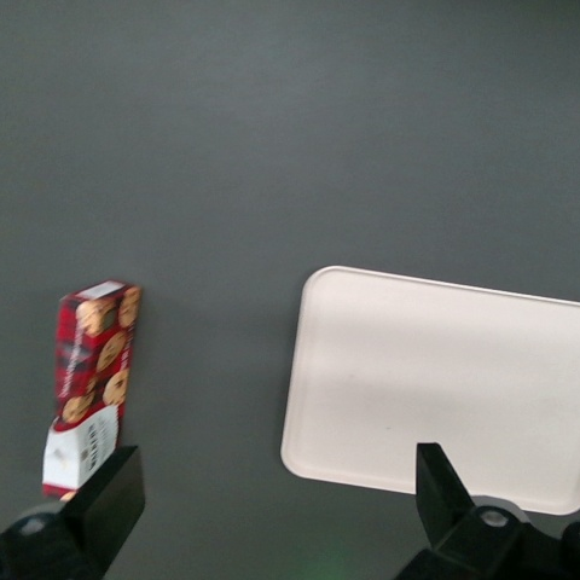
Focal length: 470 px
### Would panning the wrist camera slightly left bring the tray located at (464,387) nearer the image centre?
no

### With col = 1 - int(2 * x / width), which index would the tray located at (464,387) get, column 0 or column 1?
column 0

